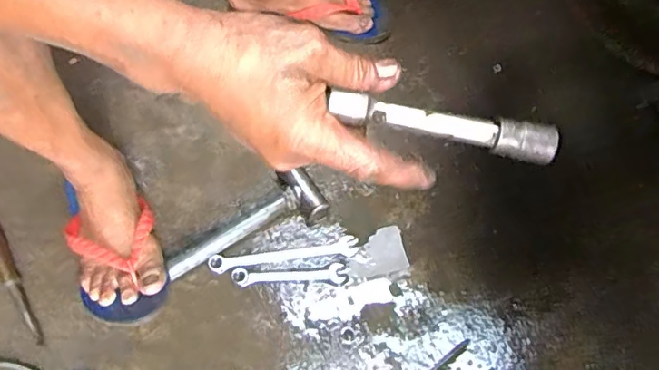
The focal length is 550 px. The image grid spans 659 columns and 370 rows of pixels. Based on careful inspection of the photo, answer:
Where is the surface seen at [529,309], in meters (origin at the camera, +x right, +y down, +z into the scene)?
(0.258, 0.161, 0.708)

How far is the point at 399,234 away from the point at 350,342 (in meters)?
0.159

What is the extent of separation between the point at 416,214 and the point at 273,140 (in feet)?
1.555

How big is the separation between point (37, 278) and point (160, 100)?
30.1 cm

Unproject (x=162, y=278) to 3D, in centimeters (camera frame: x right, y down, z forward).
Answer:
(-19.9, 11.2, 65.5)

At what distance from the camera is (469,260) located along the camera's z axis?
732mm

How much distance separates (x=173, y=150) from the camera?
0.798 meters

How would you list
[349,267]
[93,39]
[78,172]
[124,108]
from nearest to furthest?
[93,39] < [78,172] < [349,267] < [124,108]

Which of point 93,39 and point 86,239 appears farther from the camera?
point 86,239

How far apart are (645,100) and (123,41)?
80.5 cm

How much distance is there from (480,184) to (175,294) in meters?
0.437

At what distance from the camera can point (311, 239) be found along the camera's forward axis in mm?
743

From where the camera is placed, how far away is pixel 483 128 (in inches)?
13.88

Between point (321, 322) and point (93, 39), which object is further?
point (321, 322)

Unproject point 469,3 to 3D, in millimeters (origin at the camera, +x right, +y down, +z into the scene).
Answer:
(249, -324, 976)

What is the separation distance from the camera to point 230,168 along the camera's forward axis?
78.0cm

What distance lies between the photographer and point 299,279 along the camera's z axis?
2.352 feet

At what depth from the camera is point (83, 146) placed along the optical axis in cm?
61.5

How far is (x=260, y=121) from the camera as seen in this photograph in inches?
12.28

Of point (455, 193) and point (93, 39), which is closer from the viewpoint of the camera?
point (93, 39)

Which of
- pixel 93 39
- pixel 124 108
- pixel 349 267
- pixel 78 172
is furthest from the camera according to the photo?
pixel 124 108

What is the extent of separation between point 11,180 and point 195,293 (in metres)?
0.306

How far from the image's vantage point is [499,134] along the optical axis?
35.1 cm
